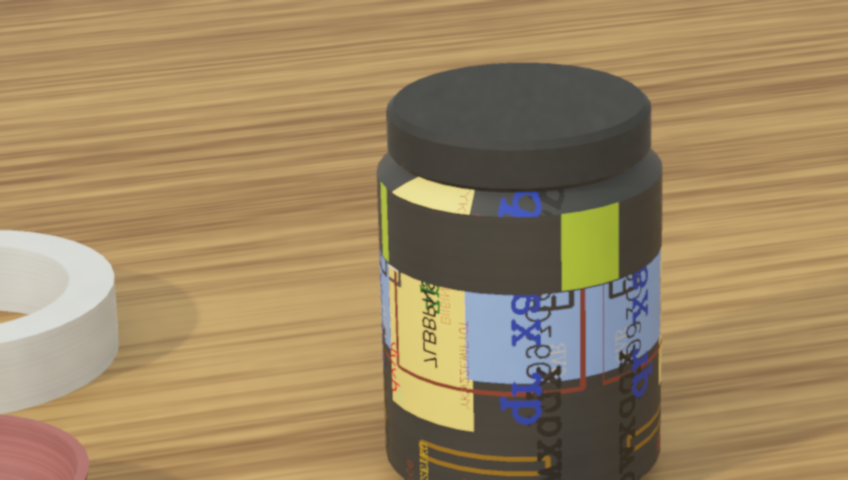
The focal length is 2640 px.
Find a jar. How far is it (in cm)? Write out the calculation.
Position in the image: (521, 276)
Edge pixels: (380, 271), (661, 271)
Size in pixels = 661 - 380 = 281 px
True size: about 8.0 cm
Depth = focal length * true size / size in pixels = 2640 * 8.0 / 281 = 75.2 cm
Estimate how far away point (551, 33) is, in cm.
120.1
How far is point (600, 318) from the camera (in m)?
0.73
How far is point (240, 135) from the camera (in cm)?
107.8
